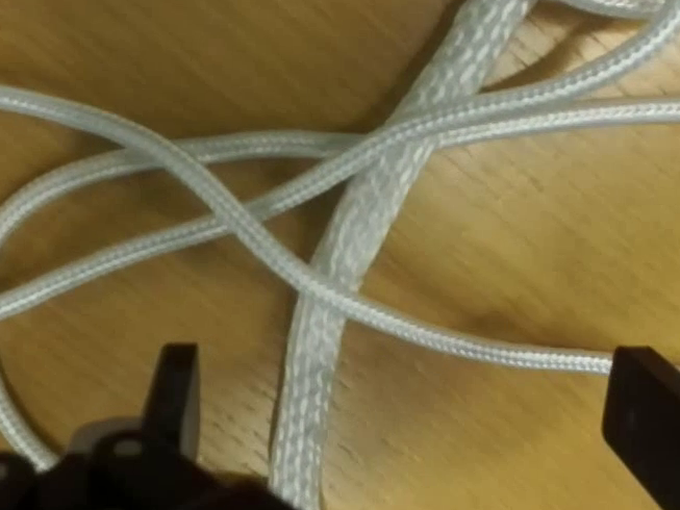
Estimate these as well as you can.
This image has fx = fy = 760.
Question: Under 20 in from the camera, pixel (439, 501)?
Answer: Yep

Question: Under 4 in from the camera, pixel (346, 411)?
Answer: Nope

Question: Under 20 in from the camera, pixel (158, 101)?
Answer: Yep

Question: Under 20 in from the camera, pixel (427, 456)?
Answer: Yep

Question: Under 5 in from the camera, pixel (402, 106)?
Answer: Nope

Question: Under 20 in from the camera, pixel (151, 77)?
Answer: Yep

